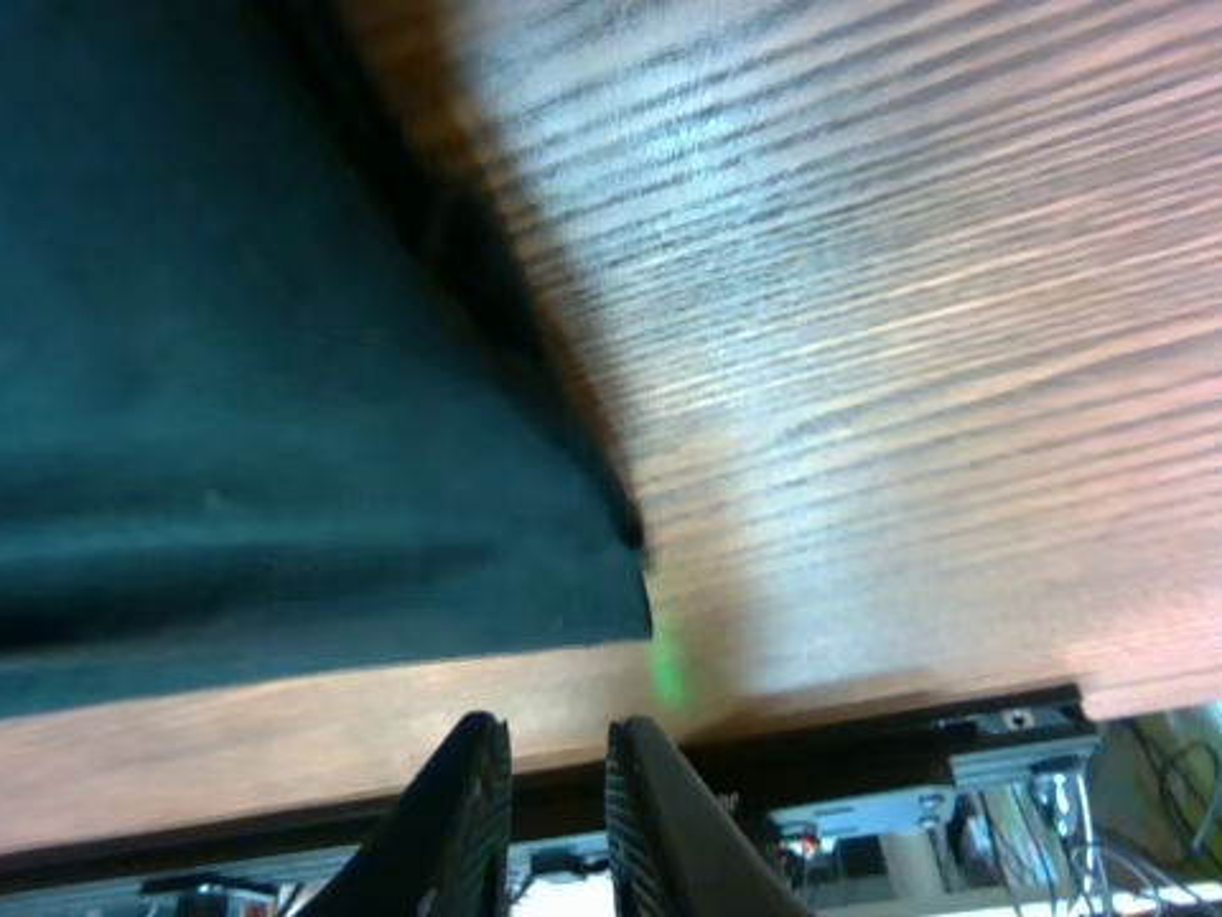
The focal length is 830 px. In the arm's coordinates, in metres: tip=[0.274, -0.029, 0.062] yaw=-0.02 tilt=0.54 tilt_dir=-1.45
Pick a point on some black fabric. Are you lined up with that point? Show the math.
Black fabric: pixel (169, 457)
Spot straight below the gripper: (521, 324)
Error right in the image ≈ -0.063 m
Error up in the image ≈ -0.020 m
Image right, in the arm's axes = (cos(yaw), sin(yaw)) = (cos(-0.02), sin(-0.02)) = (1.000, -0.020)
Image up, in the arm's axes = (-sin(yaw), cos(yaw)) = (0.020, 1.000)
Move = error right × image right + error up × image up = -0.063 × (1.000, -0.020) + (-0.020) × (0.020, 1.000) = (-0.063, -0.019) m
New position = tip + move = (0.274, -0.029) + (-0.063, -0.019) = (0.211, -0.048) m
Length of the move = √((-0.063)² + (-0.019)²) = 0.066 m
Lined up (within 0.02 m)? 0.066 ≥ 0.02, so no
